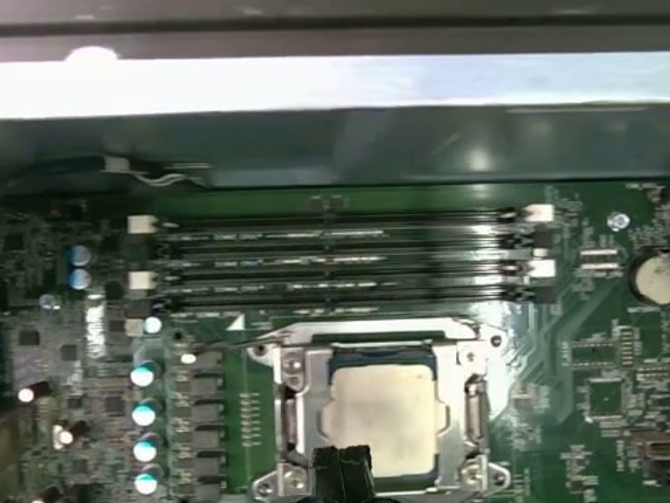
Please identify which of the spot at (377, 193) and the spot at (4, 47) is nearest the camera. The spot at (4, 47).
Please identify which of the spot at (30, 177) and the spot at (566, 347) is nearest the camera. The spot at (30, 177).
Please identify which of the spot at (536, 243) and the spot at (80, 118) is nearest the camera. The spot at (80, 118).
what depth is the spot at (228, 226) at
Report lengths in centimeters. Round it. 21 centimetres.
